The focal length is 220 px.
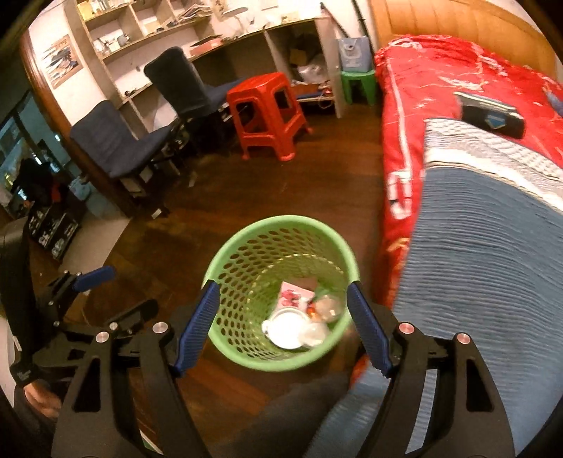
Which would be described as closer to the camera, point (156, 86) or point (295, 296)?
point (295, 296)

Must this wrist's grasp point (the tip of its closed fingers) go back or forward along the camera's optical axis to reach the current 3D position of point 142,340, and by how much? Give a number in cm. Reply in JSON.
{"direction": "back", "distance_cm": 6.8}

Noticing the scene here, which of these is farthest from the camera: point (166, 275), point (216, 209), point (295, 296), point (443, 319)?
point (216, 209)

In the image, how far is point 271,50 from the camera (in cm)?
109.0

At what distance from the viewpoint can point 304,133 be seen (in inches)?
52.56

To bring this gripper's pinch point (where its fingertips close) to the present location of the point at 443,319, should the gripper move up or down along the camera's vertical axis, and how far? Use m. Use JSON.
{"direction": "down", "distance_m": 0.043}

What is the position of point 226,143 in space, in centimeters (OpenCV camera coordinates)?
(-41.8, -61.2, 147.1)

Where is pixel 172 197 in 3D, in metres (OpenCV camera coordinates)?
(-0.771, -0.203, 1.356)

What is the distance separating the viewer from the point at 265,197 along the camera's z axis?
1.074 meters

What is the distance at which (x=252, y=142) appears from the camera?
48.51 inches

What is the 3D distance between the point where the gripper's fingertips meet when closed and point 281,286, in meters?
0.378

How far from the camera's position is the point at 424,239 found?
19.7cm

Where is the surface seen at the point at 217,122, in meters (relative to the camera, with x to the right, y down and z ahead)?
(-0.468, -0.742, 1.357)

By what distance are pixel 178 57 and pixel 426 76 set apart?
118.7cm

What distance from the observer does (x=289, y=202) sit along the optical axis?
39.66 inches

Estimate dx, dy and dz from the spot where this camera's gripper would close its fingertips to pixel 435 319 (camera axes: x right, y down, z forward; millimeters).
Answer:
(130, 43, 11)

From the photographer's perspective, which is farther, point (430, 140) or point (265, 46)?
point (265, 46)

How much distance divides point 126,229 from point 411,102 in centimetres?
181.7

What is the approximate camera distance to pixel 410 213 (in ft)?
0.788

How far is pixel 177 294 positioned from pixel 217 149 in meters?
1.131

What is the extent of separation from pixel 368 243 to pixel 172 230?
104.1cm

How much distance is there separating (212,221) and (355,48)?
1.527 m

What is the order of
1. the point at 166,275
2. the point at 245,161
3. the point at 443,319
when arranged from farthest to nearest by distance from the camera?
1. the point at 245,161
2. the point at 166,275
3. the point at 443,319

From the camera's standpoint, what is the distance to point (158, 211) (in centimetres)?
129.4

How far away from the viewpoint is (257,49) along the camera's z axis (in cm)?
147.0

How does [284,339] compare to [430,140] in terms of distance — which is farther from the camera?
[284,339]

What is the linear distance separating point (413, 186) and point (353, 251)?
1.769 ft
